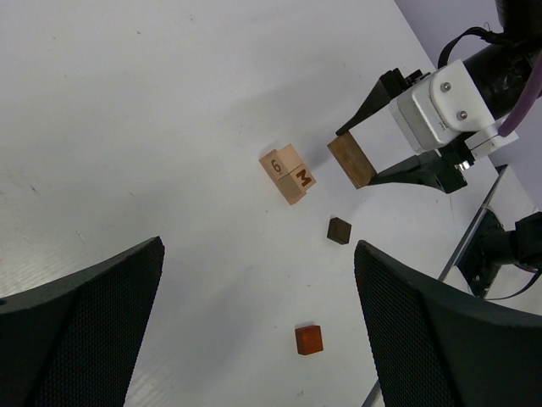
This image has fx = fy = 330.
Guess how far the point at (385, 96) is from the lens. 10.5 inches
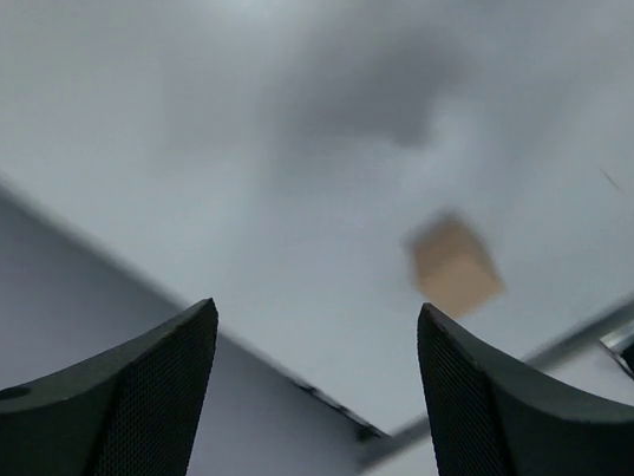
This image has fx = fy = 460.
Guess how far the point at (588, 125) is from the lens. 7.6 inches
